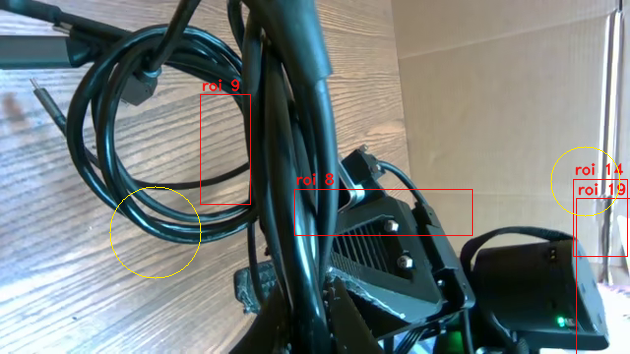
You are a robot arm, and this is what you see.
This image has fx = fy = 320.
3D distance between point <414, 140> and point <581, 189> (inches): 15.8
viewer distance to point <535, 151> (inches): 29.9
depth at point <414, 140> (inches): 35.9
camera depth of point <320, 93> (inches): 2.7
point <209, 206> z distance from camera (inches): 14.2
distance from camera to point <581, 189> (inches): 28.9
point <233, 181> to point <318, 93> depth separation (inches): 12.6
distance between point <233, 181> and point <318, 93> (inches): 13.3
